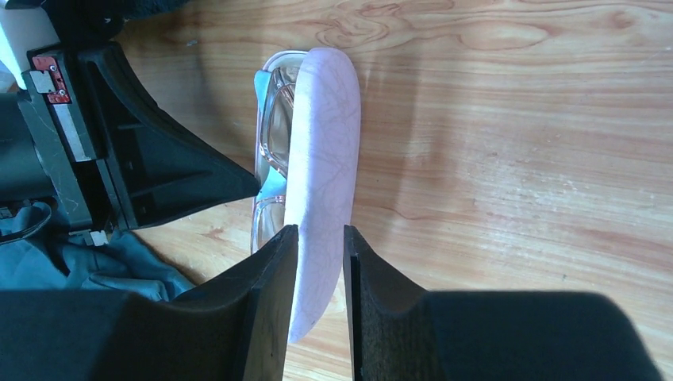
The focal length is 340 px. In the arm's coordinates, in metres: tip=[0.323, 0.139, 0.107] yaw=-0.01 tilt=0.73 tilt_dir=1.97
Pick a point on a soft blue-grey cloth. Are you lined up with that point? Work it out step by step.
Soft blue-grey cloth: at (48, 262)
Where the gripper would land if lowered vertically: (336, 219)
Offset right in the picture ≈ -0.283 m
Offset up in the picture ≈ -0.079 m
Picture right, in the arm's axes = (cos(yaw), sin(yaw)) = (cos(-0.01), sin(-0.01)) = (1.000, -0.010)
Picture up, in the arm's axes = (-sin(yaw), cos(yaw)) = (0.010, 1.000)
Move = offset right × picture right + offset up × picture up = -0.283 × (1.000, -0.010) + (-0.079) × (0.010, 1.000) = (-0.284, -0.076) m
Goal = tip + move = (0.323, 0.139) + (-0.284, -0.076) = (0.039, 0.063) m
Distance to move = √((-0.284)² + (-0.076)²) = 0.294 m
Lined up (within 0.02 m)? 0.294 ≥ 0.02, so no
